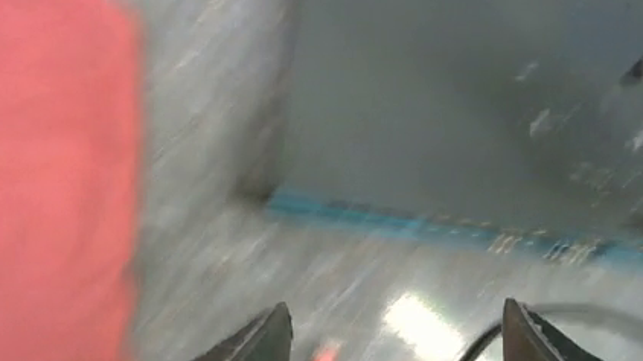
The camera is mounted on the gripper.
Where's the red cloth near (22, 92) relative to the claw, left or right?
Left.

If the gripper moves 30 cm in the direction it points, is it still short of the red cloth, or not?
No.

